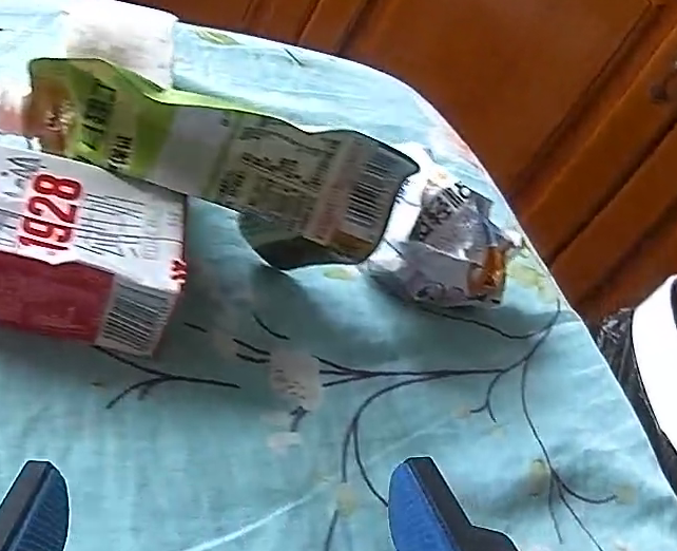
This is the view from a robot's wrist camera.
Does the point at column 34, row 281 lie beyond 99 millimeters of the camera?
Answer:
Yes.
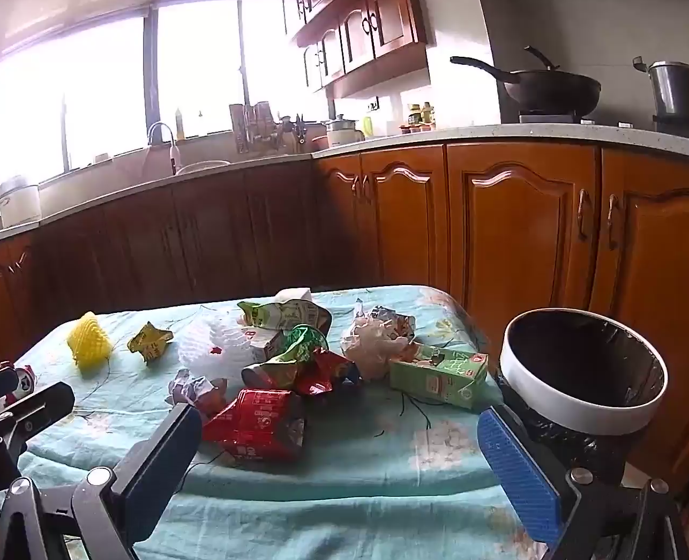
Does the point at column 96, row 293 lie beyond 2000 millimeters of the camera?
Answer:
No.
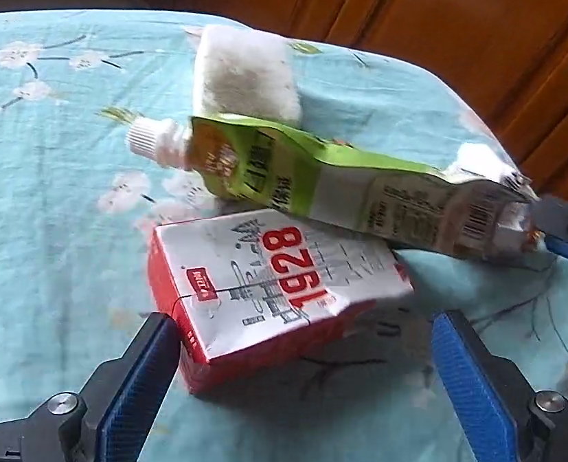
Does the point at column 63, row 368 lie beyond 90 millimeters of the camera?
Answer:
Yes.
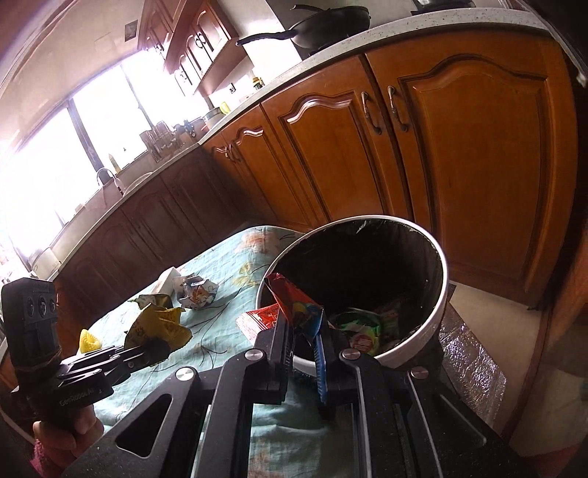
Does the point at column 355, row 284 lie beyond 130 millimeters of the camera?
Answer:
Yes.
